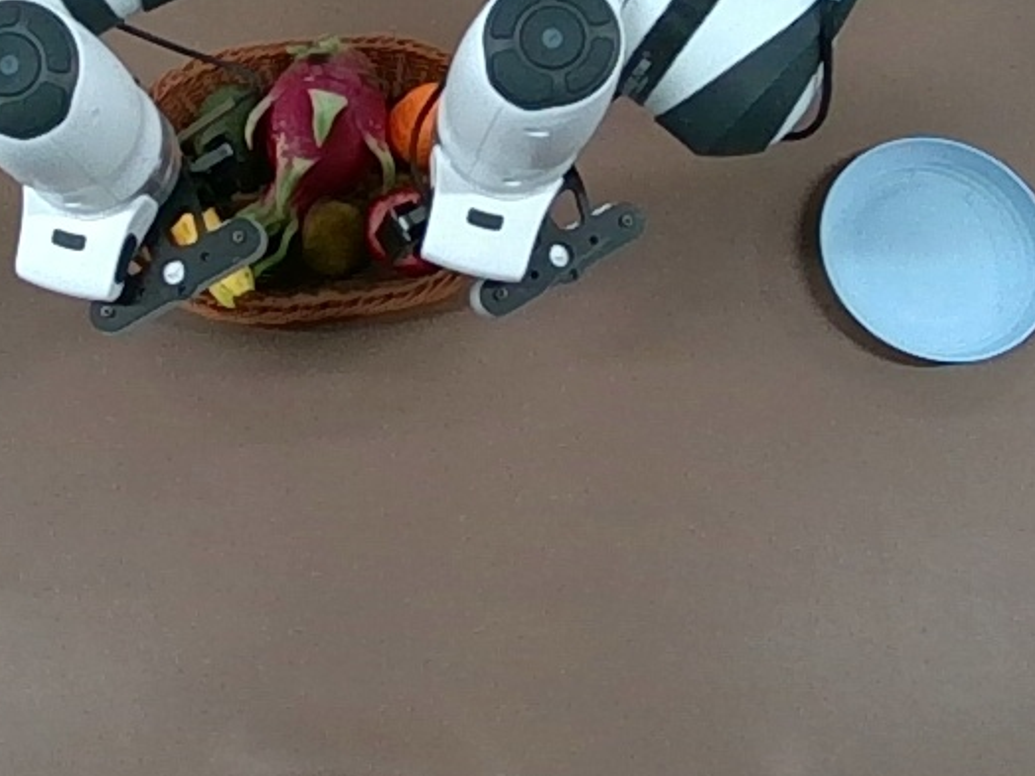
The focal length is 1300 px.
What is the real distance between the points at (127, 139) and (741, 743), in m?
0.665
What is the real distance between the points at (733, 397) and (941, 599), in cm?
21.6
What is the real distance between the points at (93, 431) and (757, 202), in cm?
60.2
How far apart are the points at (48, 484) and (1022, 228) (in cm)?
84.8
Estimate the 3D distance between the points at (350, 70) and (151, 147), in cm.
34.0
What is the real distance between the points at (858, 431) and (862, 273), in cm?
13.6
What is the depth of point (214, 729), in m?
0.993
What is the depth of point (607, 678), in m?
0.999
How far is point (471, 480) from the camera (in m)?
1.058
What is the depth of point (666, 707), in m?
0.990
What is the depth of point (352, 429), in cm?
107.0
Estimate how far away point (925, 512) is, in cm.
104.0
